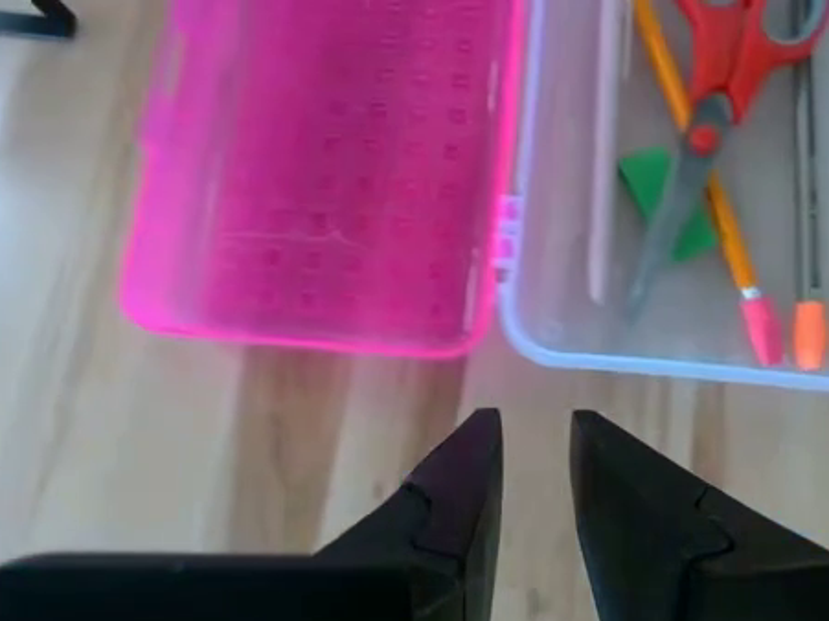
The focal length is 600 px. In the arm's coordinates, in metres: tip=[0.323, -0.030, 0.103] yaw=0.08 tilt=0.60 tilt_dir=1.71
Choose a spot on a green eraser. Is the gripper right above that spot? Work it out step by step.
Green eraser: at (644, 166)
Where the gripper would land: (533, 465)
Error right in the image: about 0.047 m
Error up in the image: about 0.118 m
Image right, in the arm's axes = (cos(yaw), sin(yaw)) = (cos(0.08), sin(0.08)) = (0.997, 0.080)
Image up, in the arm's axes = (-sin(yaw), cos(yaw)) = (-0.080, 0.997)
Move = error right * image right + error up * image up = 0.047 * (0.997, 0.080) + 0.118 * (-0.080, 0.997) = (0.037, 0.121) m
Target = tip + move = (0.323, -0.030) + (0.037, 0.121) = (0.360, 0.091) m
Length of the move = sqrt(0.037^2 + 0.121^2) = 0.127 m
Lined up (within 0.02 m)? 0.127 >= 0.02, so no
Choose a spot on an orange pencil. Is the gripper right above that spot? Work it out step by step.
Orange pencil: at (763, 327)
Where the gripper would land: (533, 465)
Error right in the image: about 0.087 m
Error up in the image: about 0.050 m
Image right, in the arm's axes = (cos(yaw), sin(yaw)) = (cos(0.08), sin(0.08)) = (0.997, 0.080)
Image up, in the arm's axes = (-sin(yaw), cos(yaw)) = (-0.080, 0.997)
Move = error right * image right + error up * image up = 0.087 * (0.997, 0.080) + 0.050 * (-0.080, 0.997) = (0.083, 0.057) m
Target = tip + move = (0.323, -0.030) + (0.083, 0.057) = (0.406, 0.027) m
Length of the move = sqrt(0.083^2 + 0.057^2) = 0.101 m
Lined up (within 0.02 m)? 0.101 >= 0.02, so no
